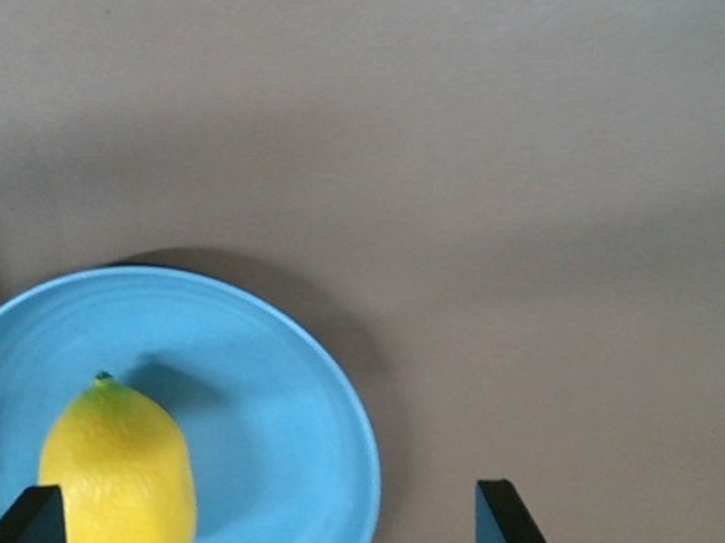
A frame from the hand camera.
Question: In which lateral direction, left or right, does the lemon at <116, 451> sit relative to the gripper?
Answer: Left

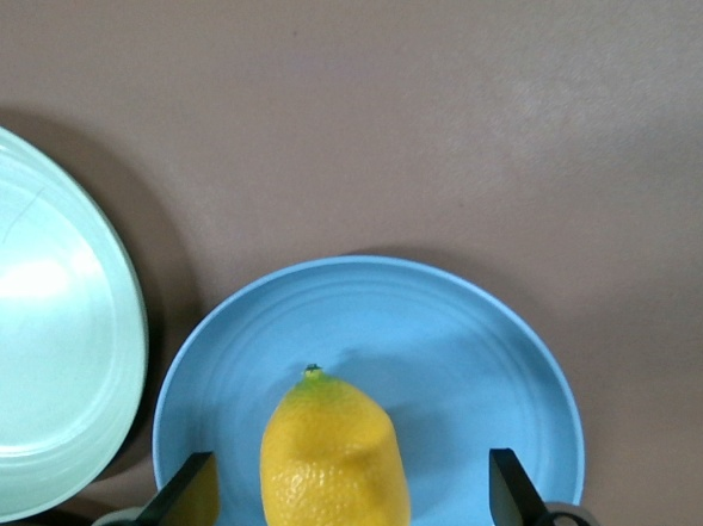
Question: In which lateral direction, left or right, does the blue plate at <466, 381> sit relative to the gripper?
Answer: Right

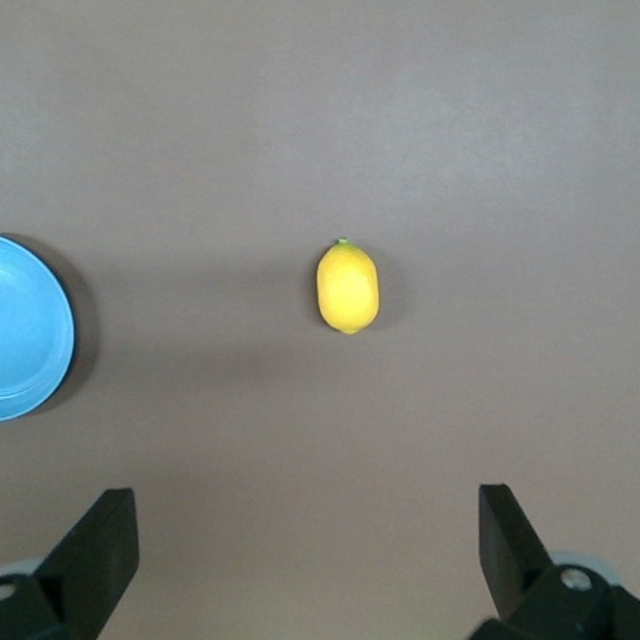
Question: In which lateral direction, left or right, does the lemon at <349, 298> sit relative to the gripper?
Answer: Right

